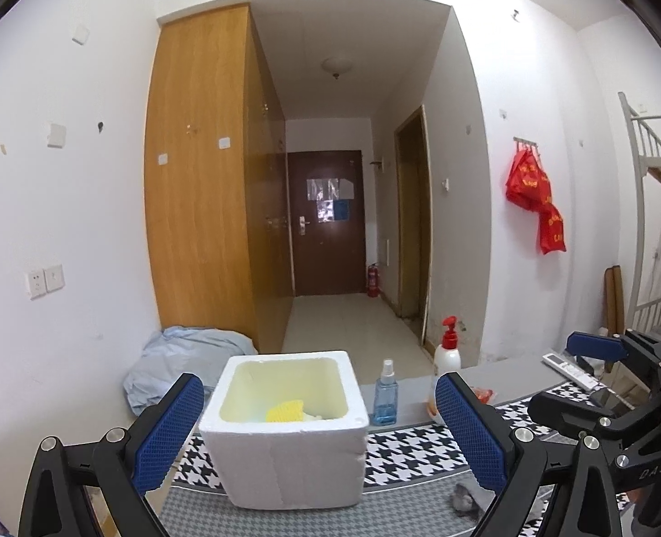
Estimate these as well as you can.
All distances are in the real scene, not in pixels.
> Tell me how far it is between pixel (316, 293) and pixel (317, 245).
Just about 0.70 m.
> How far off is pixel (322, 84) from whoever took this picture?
Pixel (322, 84) sits about 2.54 m away.
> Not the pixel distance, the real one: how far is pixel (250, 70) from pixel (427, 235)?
Looks like 1.88 m.
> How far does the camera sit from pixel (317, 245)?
Depth: 3.92 m.
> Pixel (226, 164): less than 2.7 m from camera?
Yes
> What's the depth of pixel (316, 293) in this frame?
Somewhere near 4.03 m.
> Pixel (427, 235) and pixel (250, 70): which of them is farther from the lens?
Pixel (427, 235) is further.
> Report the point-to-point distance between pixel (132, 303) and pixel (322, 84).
Roughly 2.71 m in a straight line.
